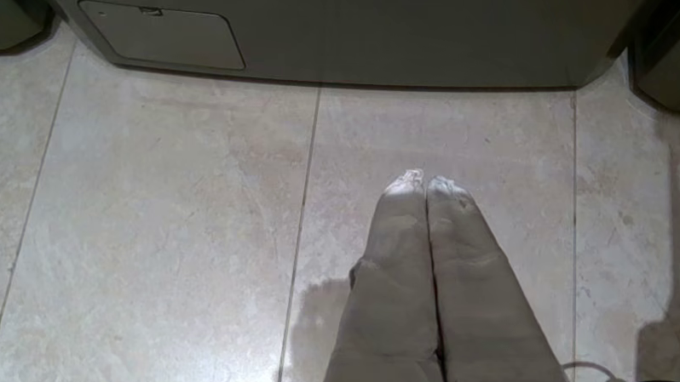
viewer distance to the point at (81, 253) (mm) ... 681
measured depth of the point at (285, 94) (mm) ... 736
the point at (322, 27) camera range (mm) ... 606
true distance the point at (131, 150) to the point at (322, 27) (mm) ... 291
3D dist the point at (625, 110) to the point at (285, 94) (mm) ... 438
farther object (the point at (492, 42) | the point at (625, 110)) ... point at (625, 110)
